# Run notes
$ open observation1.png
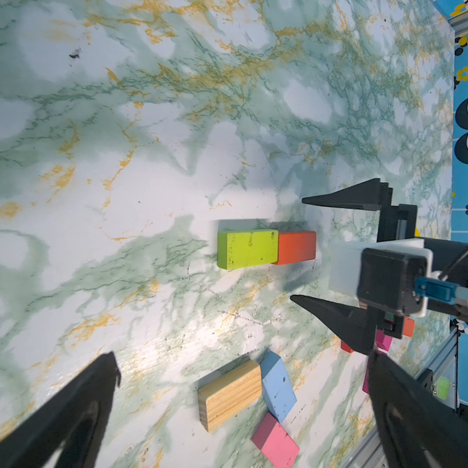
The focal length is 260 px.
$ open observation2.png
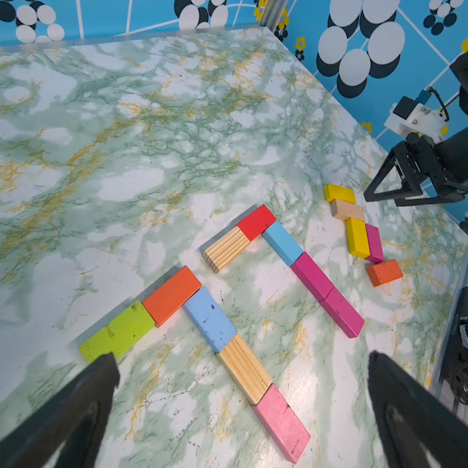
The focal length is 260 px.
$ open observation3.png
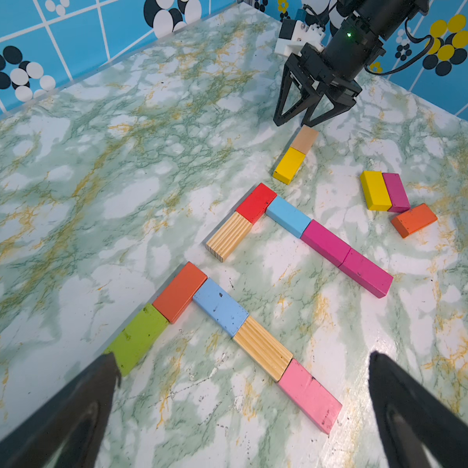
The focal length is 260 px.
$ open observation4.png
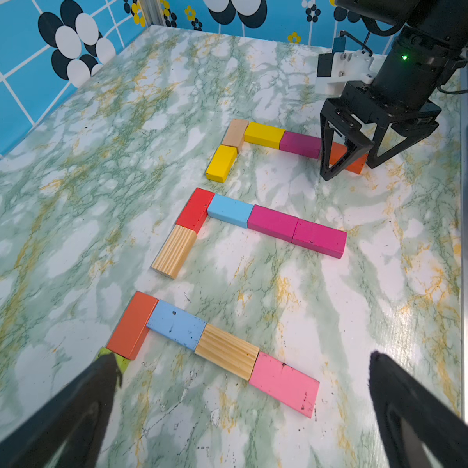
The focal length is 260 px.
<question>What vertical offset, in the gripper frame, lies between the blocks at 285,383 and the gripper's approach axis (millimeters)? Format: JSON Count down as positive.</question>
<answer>{"down_mm": 149}</answer>
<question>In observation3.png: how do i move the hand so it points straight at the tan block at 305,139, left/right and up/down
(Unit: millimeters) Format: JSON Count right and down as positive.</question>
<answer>{"right_mm": 114, "down_mm": -1}</answer>
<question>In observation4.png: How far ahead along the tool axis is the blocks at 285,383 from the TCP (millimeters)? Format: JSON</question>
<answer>{"value_mm": 90}</answer>
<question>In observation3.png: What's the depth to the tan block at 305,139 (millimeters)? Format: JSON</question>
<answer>{"value_mm": 436}</answer>
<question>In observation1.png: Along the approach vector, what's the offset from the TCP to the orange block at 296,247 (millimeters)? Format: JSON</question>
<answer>{"value_mm": 168}</answer>
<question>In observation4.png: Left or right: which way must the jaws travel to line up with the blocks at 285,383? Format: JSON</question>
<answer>{"value": "right"}</answer>
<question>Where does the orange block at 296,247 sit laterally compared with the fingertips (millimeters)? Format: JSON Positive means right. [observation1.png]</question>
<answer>{"right_mm": 62}</answer>
